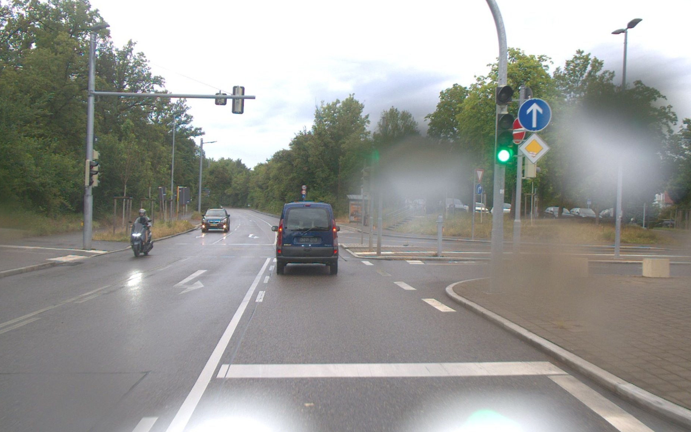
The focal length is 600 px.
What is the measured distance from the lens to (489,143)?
3940cm

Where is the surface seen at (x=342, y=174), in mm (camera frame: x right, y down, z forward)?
(-413, -4945, 74255)

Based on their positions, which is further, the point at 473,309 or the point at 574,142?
the point at 574,142

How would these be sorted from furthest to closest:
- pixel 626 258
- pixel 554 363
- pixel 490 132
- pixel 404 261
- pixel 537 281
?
pixel 490 132 → pixel 626 258 → pixel 404 261 → pixel 537 281 → pixel 554 363

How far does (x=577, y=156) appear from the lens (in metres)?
41.2

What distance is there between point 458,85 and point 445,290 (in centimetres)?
4142

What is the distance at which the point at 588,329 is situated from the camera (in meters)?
7.41

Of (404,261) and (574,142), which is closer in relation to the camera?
(404,261)

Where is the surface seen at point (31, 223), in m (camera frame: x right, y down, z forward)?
(-14.80, 0.32, 28.36)

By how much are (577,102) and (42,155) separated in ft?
103

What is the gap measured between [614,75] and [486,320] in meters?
36.9

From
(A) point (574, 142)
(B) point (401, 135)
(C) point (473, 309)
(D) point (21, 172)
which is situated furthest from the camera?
(B) point (401, 135)

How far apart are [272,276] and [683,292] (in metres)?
8.87

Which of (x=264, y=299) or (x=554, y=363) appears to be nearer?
(x=554, y=363)

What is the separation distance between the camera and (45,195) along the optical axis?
35.3m

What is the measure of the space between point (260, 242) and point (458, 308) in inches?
779

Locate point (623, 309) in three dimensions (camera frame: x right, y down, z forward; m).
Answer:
(4.04, 1.30, 8.64)

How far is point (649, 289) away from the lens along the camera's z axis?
35.7ft

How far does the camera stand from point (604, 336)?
6.90m

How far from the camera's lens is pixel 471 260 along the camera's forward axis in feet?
65.5

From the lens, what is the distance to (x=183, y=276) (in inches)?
574

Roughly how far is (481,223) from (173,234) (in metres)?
18.3

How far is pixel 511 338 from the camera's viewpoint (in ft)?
24.6
